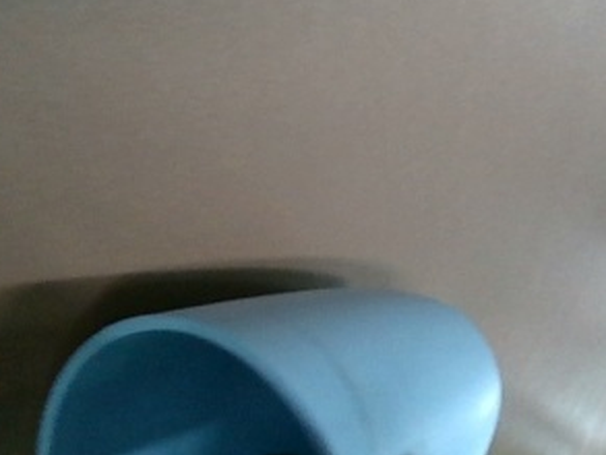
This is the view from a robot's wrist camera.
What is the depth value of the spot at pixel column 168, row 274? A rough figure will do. ~18 cm
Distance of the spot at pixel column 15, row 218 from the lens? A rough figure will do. ~15 cm
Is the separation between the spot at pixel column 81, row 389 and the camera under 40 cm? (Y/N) Y
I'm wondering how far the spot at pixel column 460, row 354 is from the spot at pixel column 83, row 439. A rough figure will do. ~9 cm
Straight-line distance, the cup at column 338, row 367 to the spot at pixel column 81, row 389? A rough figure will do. ~6 cm
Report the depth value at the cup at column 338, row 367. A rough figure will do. ~16 cm
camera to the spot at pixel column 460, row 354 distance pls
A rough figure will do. ~20 cm
